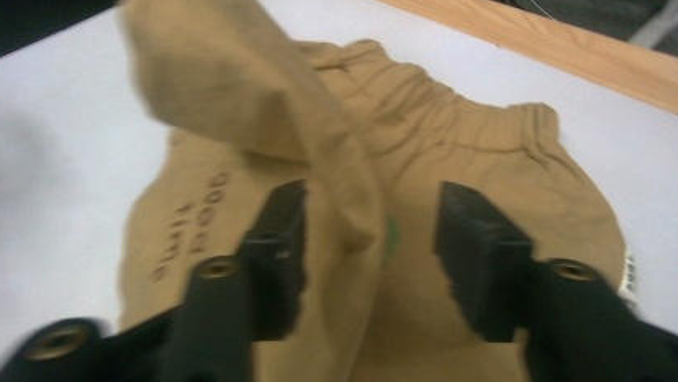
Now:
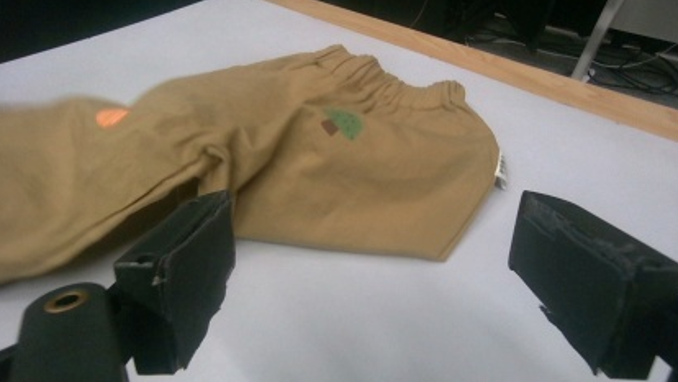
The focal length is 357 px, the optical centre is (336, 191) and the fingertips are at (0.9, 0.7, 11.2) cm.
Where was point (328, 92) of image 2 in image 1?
[356, 125]
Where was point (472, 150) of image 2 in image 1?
[579, 242]
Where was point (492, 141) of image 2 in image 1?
[611, 228]
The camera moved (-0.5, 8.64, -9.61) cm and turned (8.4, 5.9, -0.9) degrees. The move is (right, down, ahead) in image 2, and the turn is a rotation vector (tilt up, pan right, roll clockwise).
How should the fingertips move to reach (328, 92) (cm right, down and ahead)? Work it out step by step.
Match in image 1: (356, 125)
Lens distortion: small
With the camera's turn undone = (356, 125) rotated by (-8.4, -5.9, 0.9) degrees = (320, 178)
Parallax in y = 178 - 92 = 86 px
Pixels from centre = 178 - 191 = -13 px
Depth = (focal length · move down - pixels from centre · move ahead) / parallax = (357 · 8.64 - (-13) · (-9.61)) / 86 = (3084.48 - 124.93) / 86 = 2959.55 / 86 = 34.4 cm
Right of the camera = (x - centre x) · depth / focal length = (328 - 336) · 34.4 / 357 = -0.8 cm
Down from the camera = (y - centre y) · depth / focal length = (92 - 191) · 34.4 / 357 = -9.5 cm
From the fingertips = (right, down, depth) - fingertips = (-0.8, -9.5, 34.4) - (0.9, 0.7, 11.2) = (-1.7, -10.2, 23.2) cm
Between the fingers? no
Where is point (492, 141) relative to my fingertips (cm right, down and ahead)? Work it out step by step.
Match in image 1: (611, 228)
Lens distortion: small
With the camera's turn undone = (611, 228) rotated by (-8.4, -5.9, 0.9) degrees = (562, 281)
Parallax in y = 281 - 141 = 140 px
Pixels from centre = 281 - 191 = 90 px
Depth = (focal length · move down - pixels from centre · move ahead) / parallax = (357 · 8.64 - 90 · (-9.61)) / 140 = (3084.48 - (-864.9)) / 140 = 3949.38 / 140 = 28.2 cm
Right of the camera = (x - centre x) · depth / focal length = (492 - 336) · 28.2 / 357 = 12.3 cm
Down from the camera = (y - centre y) · depth / focal length = (141 - 191) · 28.2 / 357 = -3.9 cm
From the fingertips = (right, down, depth) - fingertips = (12.3, -3.9, 28.2) - (0.9, 0.7, 11.2) = (11.4, -4.6, 17.0) cm
Between the fingers? no
